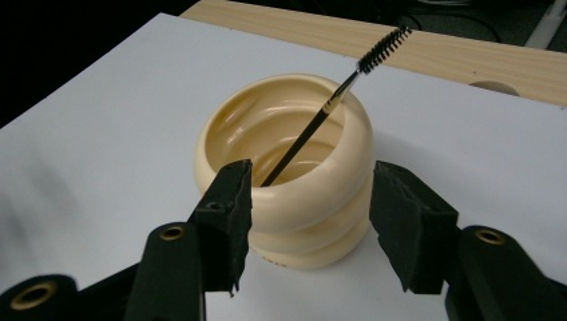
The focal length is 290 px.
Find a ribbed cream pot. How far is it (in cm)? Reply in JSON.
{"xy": [294, 193], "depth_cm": 13.9}
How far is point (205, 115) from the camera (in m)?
0.333
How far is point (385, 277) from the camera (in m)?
0.191
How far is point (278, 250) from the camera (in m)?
0.175
